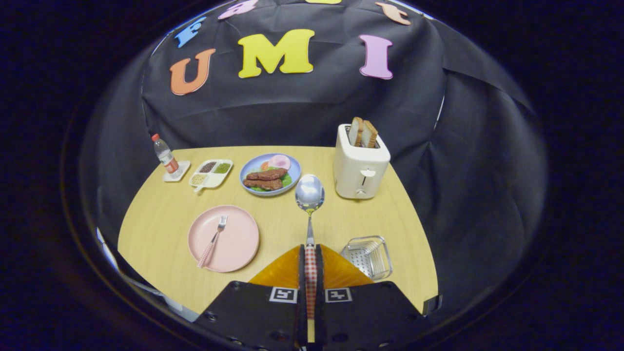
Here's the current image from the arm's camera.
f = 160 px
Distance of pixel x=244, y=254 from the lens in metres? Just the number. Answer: 0.299
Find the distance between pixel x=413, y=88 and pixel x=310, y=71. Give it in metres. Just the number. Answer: 0.536
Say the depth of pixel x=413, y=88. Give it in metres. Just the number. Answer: 0.563
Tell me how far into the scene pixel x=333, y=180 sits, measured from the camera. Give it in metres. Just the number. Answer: 0.535
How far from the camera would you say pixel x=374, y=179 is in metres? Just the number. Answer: 0.396
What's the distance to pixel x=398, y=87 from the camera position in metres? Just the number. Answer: 0.575
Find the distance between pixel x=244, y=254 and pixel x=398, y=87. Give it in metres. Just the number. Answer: 0.967
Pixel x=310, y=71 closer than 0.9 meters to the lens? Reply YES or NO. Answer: YES
